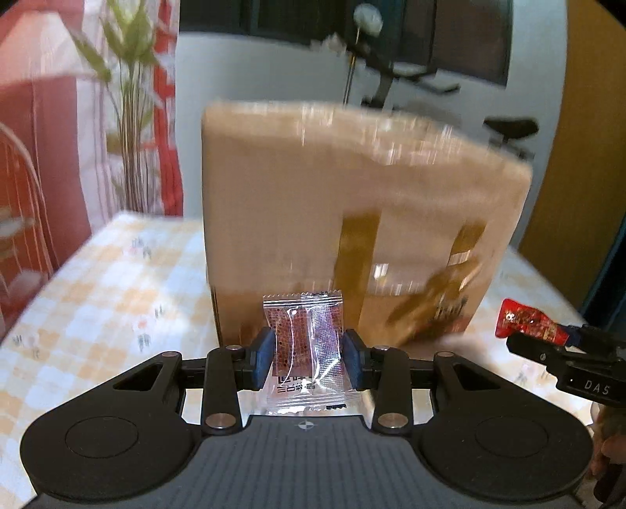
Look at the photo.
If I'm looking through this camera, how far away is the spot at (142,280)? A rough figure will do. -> 357 mm.
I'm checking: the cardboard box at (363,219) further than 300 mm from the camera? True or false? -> False.
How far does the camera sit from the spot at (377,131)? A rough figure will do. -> 177 mm.
